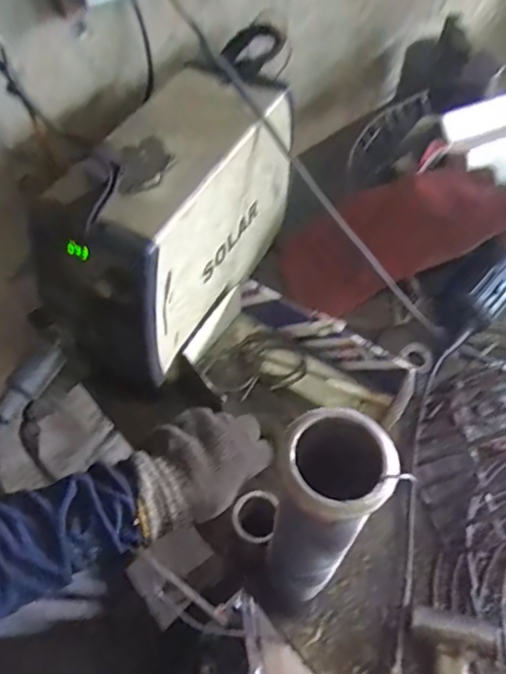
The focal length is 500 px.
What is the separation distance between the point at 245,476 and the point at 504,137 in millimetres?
600

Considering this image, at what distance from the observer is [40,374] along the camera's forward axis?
0.495 metres

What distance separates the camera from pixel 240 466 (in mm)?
464

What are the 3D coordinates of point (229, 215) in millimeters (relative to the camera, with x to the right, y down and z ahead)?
(-25, -132, 550)

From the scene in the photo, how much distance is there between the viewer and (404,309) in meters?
0.613

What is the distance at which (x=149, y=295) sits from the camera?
451mm

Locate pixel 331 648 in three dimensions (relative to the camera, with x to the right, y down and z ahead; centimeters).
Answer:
(7.0, 27.7, 44.7)

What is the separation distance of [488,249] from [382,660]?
0.458 m

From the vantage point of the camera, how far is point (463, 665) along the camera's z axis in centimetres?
42.1

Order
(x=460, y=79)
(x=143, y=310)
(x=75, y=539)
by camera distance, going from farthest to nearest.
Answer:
(x=460, y=79)
(x=143, y=310)
(x=75, y=539)

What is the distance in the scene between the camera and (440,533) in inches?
19.60

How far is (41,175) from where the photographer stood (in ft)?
2.024

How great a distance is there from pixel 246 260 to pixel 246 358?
12.8 centimetres

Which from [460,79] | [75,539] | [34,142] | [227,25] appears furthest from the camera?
[460,79]

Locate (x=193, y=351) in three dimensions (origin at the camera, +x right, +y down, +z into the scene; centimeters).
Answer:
(-6.8, 1.7, 58.0)

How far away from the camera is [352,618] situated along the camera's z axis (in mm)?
461

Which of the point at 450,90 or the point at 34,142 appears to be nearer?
the point at 34,142

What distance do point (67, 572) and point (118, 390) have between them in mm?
221

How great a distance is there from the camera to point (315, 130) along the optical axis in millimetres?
918

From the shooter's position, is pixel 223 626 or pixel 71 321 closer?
pixel 71 321

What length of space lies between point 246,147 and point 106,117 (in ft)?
0.650

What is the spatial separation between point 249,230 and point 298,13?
36.3 centimetres

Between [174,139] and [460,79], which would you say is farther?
[460,79]
